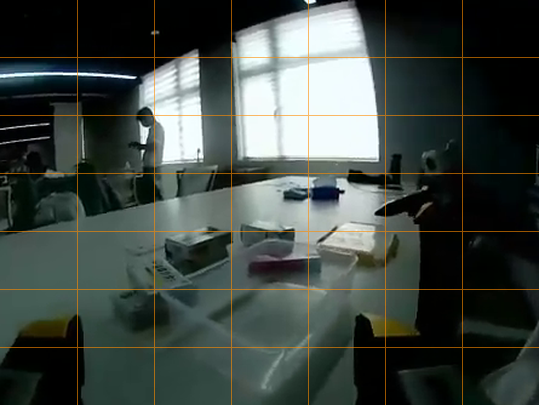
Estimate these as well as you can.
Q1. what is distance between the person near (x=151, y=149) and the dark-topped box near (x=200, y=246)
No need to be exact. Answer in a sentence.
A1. The distance of the person near (x=151, y=149) from the dark-topped box near (x=200, y=246) is about 3.1 m.

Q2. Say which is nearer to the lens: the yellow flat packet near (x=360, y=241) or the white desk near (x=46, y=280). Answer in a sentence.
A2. Between the yellow flat packet near (x=360, y=241) and the white desk near (x=46, y=280), the one that comes first in depth is the white desk.

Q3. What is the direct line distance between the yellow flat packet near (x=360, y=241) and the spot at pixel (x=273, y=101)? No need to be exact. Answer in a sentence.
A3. A string stretched from the yellow flat packet near (x=360, y=241) to the spot at pixel (x=273, y=101) would measure 2.7 m.

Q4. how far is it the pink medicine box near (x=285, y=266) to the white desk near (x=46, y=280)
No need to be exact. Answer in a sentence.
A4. The Euclidean distance from the pink medicine box near (x=285, y=266) to the white desk near (x=46, y=280) measures 0.5 m.

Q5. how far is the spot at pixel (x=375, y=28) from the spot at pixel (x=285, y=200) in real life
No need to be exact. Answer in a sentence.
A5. The distance from the spot at pixel (x=285, y=200) to the spot at pixel (x=375, y=28) is 2.2 m.

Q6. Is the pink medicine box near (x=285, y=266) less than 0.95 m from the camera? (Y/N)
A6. Y.

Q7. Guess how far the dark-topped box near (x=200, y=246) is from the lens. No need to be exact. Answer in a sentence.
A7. The camera is separated from the dark-topped box near (x=200, y=246) by 0.5 m.

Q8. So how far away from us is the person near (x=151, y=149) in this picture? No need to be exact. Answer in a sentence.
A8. The person near (x=151, y=149) lies at roughly 3.1 m from the camera.

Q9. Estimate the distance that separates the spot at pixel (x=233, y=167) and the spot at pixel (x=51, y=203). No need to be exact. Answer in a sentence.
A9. In the real scene, the spot at pixel (x=233, y=167) and the spot at pixel (x=51, y=203) are separated by 2.6 m, point to point.

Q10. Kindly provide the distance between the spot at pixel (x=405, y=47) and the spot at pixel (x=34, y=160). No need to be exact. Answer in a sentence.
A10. The direct distance between the spot at pixel (x=405, y=47) and the spot at pixel (x=34, y=160) works out to 4.0 m.

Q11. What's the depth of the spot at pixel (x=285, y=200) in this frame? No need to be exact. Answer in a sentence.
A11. Along the camera's viewing axis, the spot at pixel (x=285, y=200) is 1.2 m out.

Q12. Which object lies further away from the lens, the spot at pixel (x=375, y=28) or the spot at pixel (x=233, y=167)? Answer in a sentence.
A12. Of the spot at pixel (x=375, y=28) and the spot at pixel (x=233, y=167), the one sitting further away is the spot at pixel (x=233, y=167).

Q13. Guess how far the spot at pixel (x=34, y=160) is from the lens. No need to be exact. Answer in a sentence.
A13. The camera is separated from the spot at pixel (x=34, y=160) by 1.9 m.

